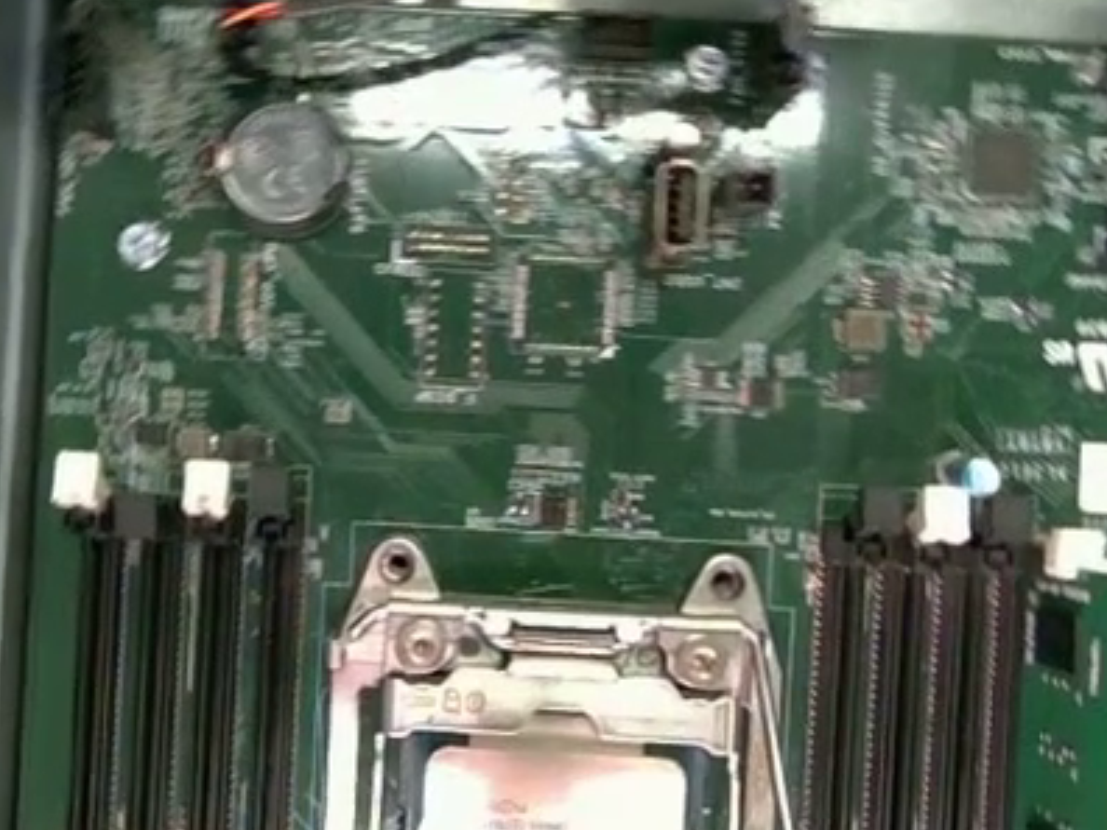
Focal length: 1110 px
**To get to the green motherboard at <557, 317> in this view, which way must the chip at <1004, 152> slide, left or right?**
left

**In the image, to move the green motherboard at <557, 317> to the chip at <1004, 152>, is the direction down or up?**
up

**if the fingers only open to 24 mm, is the chip at <1004, 152> too wide for them? (Y/N)**
N

